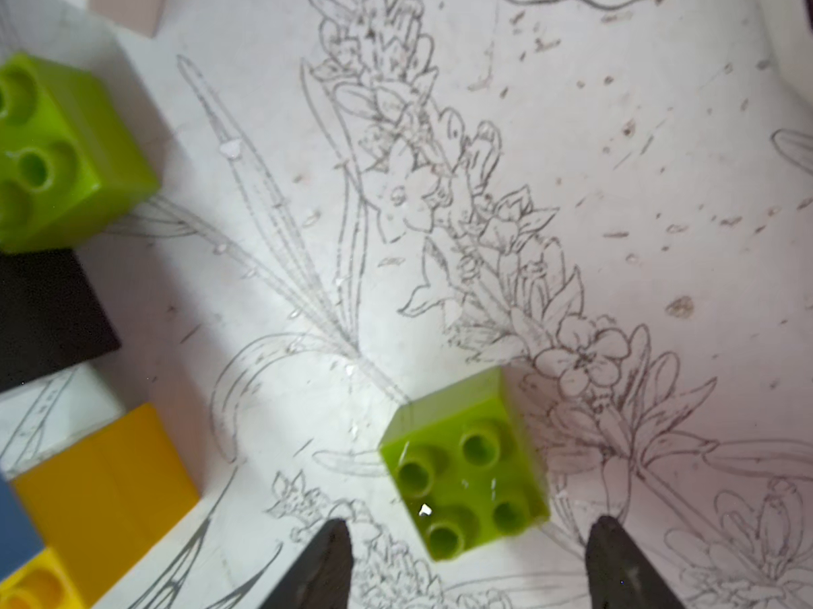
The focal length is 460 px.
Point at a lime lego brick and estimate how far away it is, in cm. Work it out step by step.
Position in the image: (459, 453)
Edge pixels: (401, 495), (529, 440)
Apparent size = sqrt((529 - 401)^2 + (495 - 440)^2) = 139 px
True size: about 3.2 cm
Depth = focal length * true size / apparent size = 460 * 3.2 / 139 = 10.6 cm
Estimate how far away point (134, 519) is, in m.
0.117
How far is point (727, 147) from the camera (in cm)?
10.7
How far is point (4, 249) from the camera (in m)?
0.111
